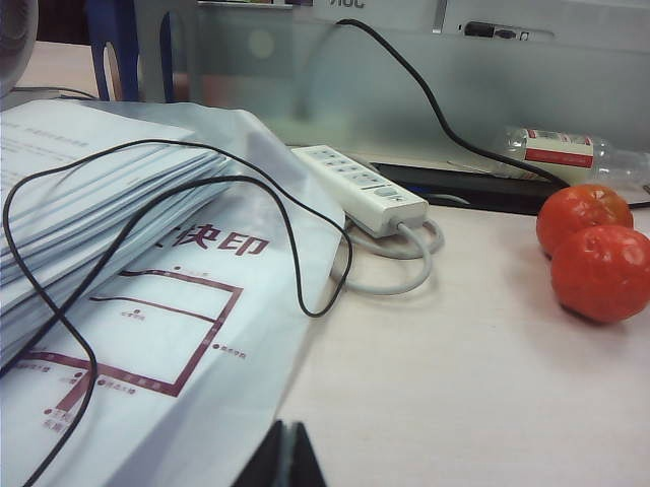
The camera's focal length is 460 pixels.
* **distance between the spot at column 424, row 181 and the spot at column 491, row 431 (cm):** 34.9
* **the spot at column 99, row 113 depth value (cm):** 45.8
* **camera proximity the spot at column 424, row 181 vs the spot at column 408, row 407:** spot at column 408, row 407
* **depth reading for the spot at column 449, row 360 (cm):** 32.2
* **the spot at column 491, row 431 depth (from camera) (cm):** 27.3
* **estimated depth of the spot at column 560, row 179 (cm):** 58.7
